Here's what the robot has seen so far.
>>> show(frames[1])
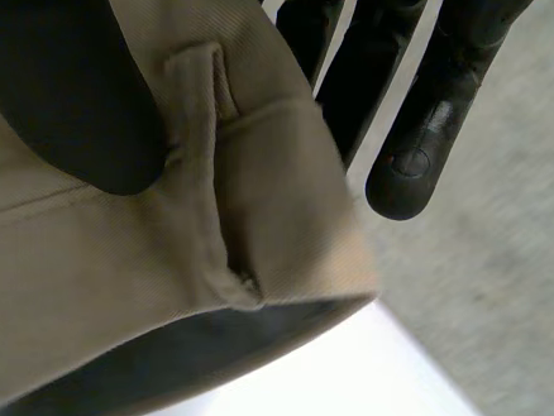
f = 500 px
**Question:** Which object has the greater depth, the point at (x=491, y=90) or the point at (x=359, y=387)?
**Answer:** The point at (x=491, y=90)

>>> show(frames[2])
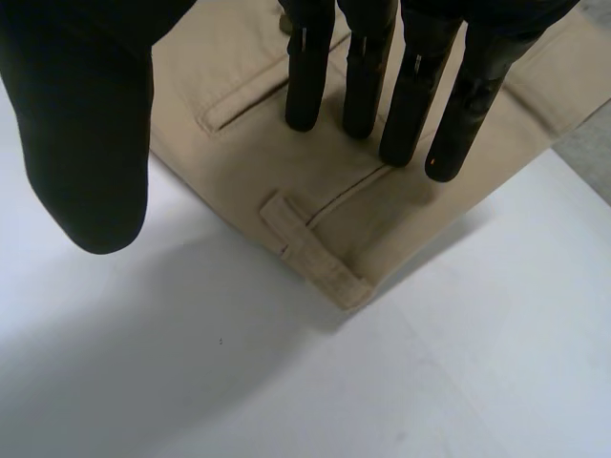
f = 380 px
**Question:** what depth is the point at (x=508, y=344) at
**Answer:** 0.240m

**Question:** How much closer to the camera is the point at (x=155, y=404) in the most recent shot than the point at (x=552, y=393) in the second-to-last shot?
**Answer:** 0.509m

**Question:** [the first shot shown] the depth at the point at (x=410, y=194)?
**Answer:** 0.121m

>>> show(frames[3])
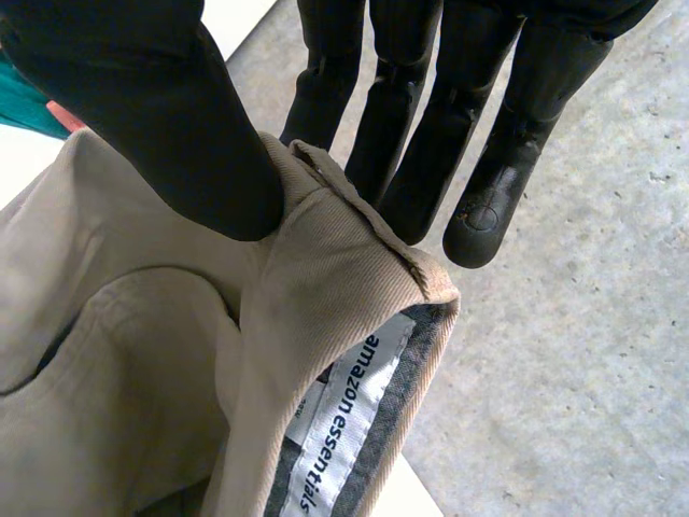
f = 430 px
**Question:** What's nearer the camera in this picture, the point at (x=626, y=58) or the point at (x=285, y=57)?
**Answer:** The point at (x=626, y=58)

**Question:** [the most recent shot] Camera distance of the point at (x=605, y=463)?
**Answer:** 0.593m

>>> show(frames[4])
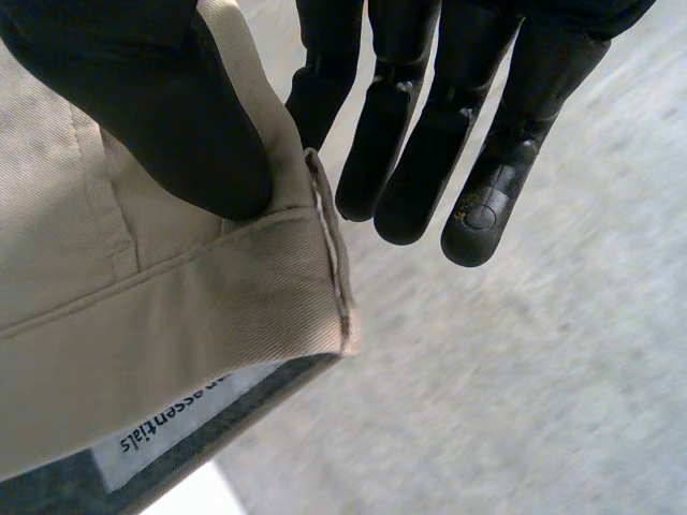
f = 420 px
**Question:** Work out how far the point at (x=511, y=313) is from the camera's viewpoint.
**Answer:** 0.676m

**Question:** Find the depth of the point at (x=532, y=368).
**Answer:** 0.656m

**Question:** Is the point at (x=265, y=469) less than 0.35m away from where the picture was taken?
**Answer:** No

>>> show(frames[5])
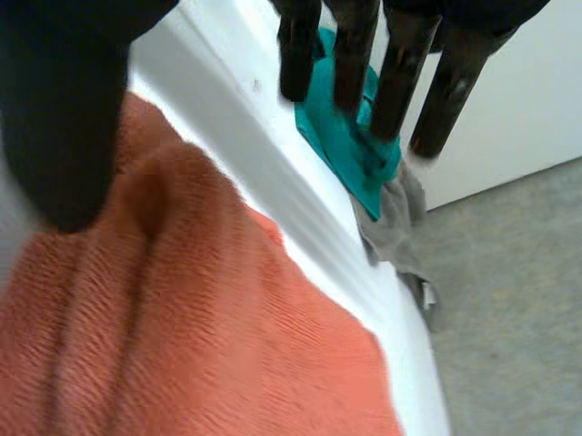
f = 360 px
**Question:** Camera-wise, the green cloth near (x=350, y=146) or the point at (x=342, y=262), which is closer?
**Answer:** The point at (x=342, y=262)

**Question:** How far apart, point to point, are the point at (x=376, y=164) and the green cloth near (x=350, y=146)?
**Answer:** 0.047m

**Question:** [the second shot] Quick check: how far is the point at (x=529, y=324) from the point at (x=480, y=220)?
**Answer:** 0.093m

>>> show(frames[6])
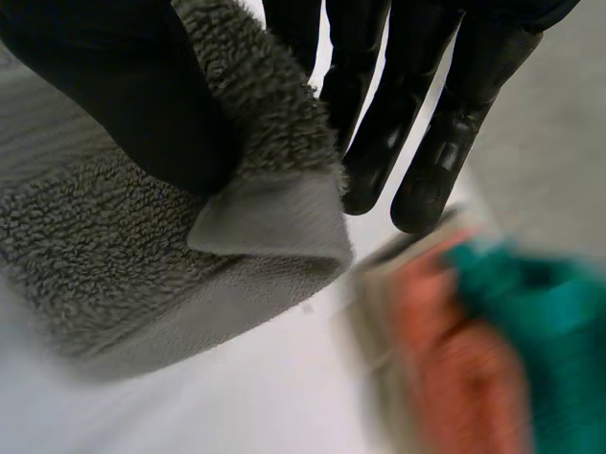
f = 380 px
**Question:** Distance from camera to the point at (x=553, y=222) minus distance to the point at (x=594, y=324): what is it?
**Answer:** 0.395m

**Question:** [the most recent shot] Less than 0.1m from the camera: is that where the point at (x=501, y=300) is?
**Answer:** No

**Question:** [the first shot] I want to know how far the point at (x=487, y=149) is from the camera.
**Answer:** 0.626m

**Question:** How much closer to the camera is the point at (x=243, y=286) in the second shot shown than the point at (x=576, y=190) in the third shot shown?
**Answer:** 0.462m

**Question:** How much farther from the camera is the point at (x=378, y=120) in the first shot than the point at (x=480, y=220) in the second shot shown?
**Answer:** 0.351m

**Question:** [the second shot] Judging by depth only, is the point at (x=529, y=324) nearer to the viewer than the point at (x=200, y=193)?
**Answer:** No

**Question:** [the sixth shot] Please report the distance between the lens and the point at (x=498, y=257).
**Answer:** 0.227m

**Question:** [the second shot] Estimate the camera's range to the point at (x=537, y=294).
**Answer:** 0.293m

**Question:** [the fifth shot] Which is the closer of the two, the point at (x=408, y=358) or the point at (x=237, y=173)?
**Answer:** The point at (x=237, y=173)

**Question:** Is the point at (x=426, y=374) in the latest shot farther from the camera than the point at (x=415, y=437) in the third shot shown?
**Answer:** No

